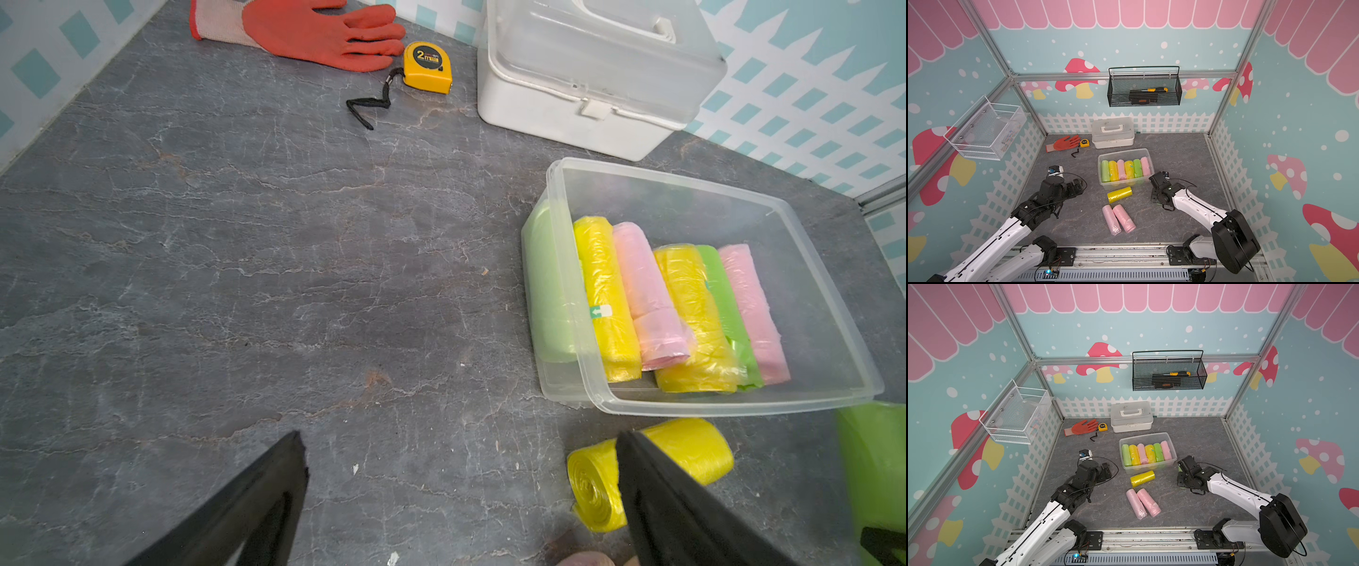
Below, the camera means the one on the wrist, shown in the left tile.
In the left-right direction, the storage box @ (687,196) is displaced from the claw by 9.2 inches to the right.
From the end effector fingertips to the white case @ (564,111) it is 15.3 inches.
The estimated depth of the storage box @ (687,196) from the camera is 12.7 inches.
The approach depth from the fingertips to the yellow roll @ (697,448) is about 4.2 inches.
